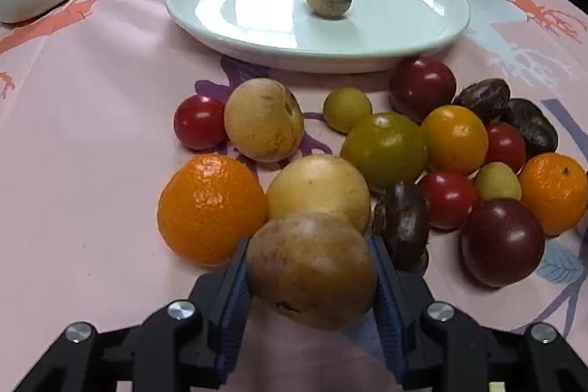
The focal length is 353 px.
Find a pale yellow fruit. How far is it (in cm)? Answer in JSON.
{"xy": [319, 189], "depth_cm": 14.0}
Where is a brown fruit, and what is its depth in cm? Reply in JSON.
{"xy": [311, 271], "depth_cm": 8.9}
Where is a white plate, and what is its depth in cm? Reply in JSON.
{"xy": [253, 20], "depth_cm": 26.8}
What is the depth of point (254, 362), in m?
0.119
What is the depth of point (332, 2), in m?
0.255
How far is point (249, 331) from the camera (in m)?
0.128
